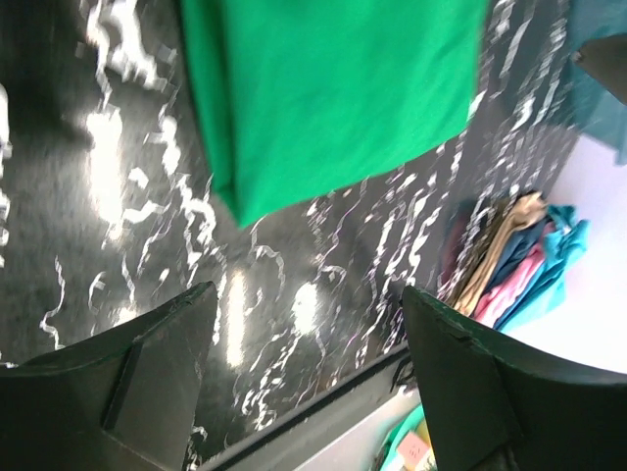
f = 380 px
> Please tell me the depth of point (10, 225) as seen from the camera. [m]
0.172
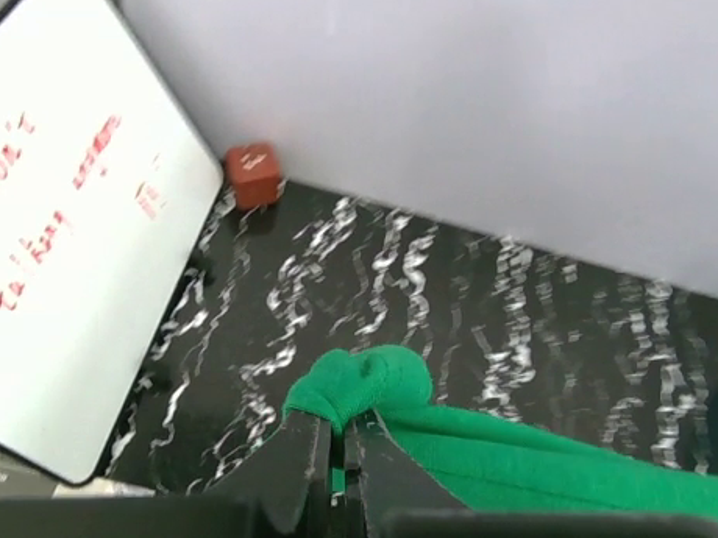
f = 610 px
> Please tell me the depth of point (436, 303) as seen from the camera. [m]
0.763
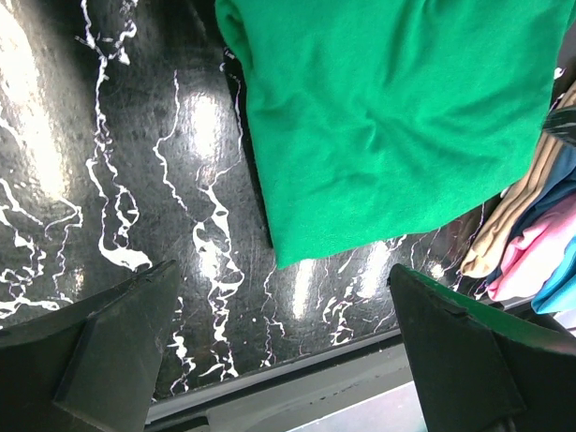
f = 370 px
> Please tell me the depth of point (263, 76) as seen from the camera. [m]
0.162
